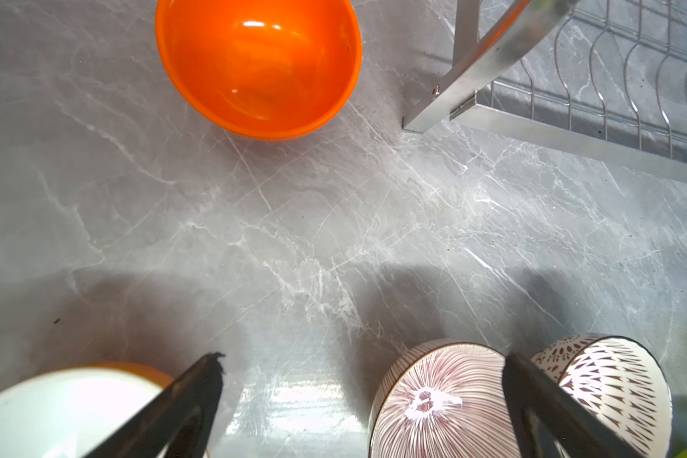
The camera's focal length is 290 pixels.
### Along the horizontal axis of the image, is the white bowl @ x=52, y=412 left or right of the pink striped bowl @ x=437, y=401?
Left

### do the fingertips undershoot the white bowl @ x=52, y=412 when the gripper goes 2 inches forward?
No

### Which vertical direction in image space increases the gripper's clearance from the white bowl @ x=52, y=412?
Up

